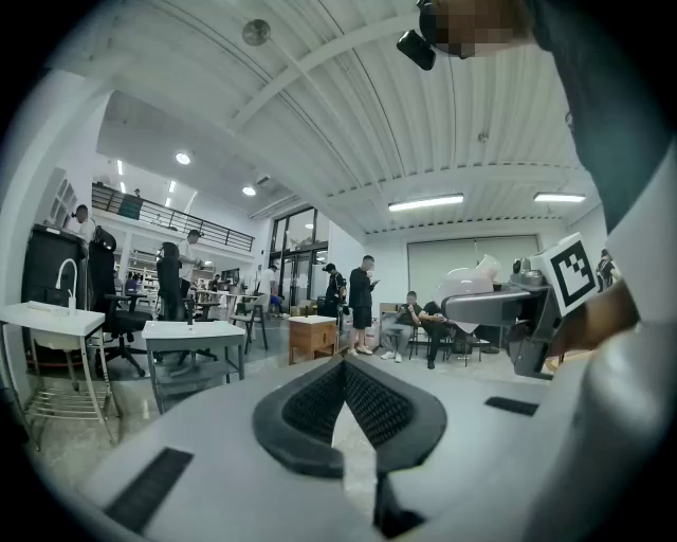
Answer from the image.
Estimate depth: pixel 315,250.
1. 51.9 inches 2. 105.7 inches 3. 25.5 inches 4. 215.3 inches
4. 215.3 inches
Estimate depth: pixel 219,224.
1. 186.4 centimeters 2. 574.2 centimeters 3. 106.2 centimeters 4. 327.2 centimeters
2. 574.2 centimeters
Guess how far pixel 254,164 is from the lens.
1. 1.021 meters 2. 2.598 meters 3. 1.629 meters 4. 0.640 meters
3. 1.629 meters
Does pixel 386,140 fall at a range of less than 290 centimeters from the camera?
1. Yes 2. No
1. Yes
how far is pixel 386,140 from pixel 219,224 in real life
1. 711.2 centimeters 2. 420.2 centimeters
1. 711.2 centimeters
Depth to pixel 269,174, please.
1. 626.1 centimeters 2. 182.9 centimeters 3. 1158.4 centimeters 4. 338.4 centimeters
2. 182.9 centimeters
